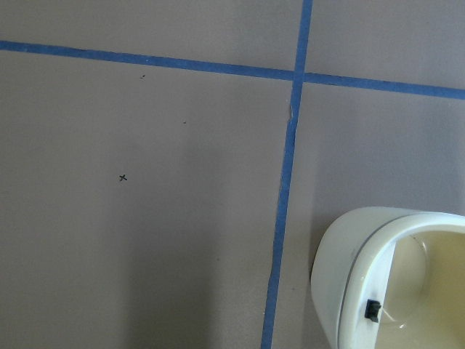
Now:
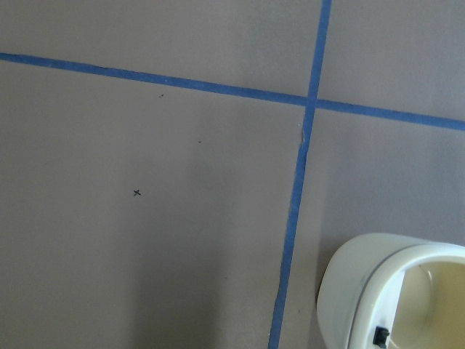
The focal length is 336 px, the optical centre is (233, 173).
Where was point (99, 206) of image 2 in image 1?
[85, 193]
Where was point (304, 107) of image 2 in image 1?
[291, 82]
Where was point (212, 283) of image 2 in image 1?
[205, 266]
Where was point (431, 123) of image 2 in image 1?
[422, 92]
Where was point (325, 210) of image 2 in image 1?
[317, 186]
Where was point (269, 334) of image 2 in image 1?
[264, 313]
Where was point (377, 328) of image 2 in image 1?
[368, 301]
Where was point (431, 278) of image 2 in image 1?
[425, 248]
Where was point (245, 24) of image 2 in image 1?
out of view
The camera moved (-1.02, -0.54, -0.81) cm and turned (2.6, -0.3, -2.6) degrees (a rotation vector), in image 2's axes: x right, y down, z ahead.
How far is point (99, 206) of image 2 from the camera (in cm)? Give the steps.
Same point in image 1: (85, 193)
Lens distortion: small
With the camera's turn undone = (85, 193) rotated by (-2.6, 0.3, 2.6) degrees = (86, 202)
Disparity in x = 86 − 99 = -13 px
Pixels from centre = 86 − 233 = -147 px
Depth = (focal length × move right − pixels from centre × move ahead) ÷ disparity = (336 × (-1.02) − (-147) × (-0.81)) ÷ (-13) = (-342.72 − 119.07) ÷ (-13) = -461.79 ÷ (-13) = 35.5 cm
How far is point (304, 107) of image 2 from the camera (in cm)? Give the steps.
Same point in image 1: (291, 82)
Lens distortion: small
With the camera's turn undone = (291, 82) rotated by (-2.6, 0.3, 2.6) degrees = (296, 101)
Disparity in x = 296 − 304 = -8 px, too small to triangulate
Estimated depth ≈ 35.9 cm
